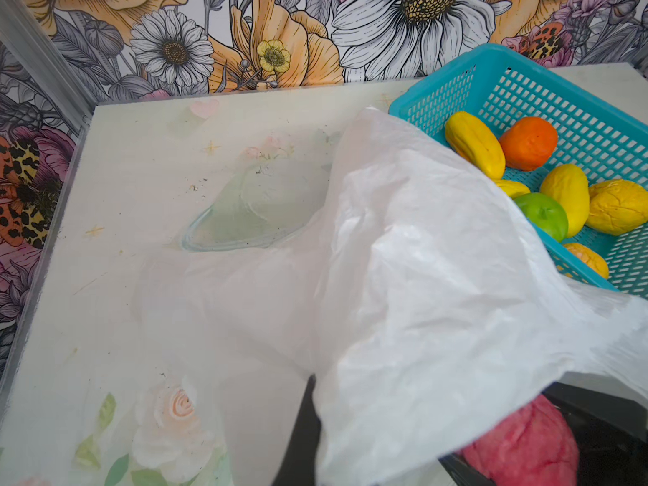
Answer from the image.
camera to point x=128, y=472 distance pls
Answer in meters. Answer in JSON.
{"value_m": 0.283}
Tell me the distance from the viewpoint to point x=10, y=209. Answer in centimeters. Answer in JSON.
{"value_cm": 38.1}
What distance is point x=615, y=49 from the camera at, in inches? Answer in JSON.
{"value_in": 24.1}
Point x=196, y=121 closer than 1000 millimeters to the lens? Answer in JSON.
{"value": true}
